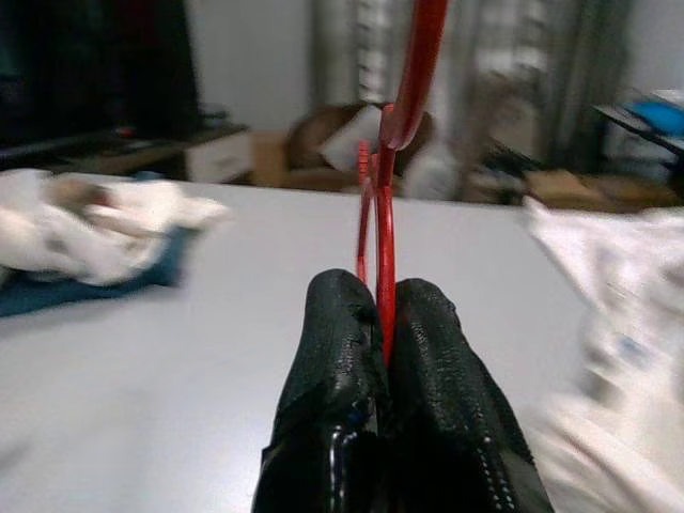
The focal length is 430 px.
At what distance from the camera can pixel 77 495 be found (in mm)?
278

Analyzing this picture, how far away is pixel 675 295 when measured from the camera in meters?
0.407

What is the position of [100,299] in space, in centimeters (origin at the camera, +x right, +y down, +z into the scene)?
(-27.9, 5.3, 50.0)

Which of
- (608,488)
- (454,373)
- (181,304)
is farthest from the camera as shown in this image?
(181,304)

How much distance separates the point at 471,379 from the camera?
0.064 metres

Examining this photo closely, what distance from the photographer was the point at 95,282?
468 mm

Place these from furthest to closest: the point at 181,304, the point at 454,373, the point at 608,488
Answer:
the point at 181,304, the point at 608,488, the point at 454,373

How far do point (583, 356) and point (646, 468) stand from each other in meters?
0.142

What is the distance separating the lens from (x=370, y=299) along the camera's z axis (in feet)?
0.276

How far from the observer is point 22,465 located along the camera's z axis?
298 millimetres

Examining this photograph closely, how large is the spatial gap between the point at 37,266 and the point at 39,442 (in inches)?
7.85

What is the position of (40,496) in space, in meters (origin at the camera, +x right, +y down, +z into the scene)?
(-0.193, 0.155, 0.278)

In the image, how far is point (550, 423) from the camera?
29.4cm

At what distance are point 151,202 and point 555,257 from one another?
537mm

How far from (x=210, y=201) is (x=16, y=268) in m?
0.306

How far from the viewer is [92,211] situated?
473mm

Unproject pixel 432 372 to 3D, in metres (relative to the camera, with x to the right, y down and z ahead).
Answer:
(0.014, 0.018, 0.065)

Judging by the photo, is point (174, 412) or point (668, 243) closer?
point (174, 412)

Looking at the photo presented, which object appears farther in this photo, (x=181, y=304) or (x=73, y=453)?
(x=181, y=304)

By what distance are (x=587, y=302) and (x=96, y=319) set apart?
53.7 cm

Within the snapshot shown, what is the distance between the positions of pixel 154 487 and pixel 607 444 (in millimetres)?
295

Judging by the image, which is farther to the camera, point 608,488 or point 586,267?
point 586,267

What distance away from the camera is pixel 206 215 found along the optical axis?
2.224 feet
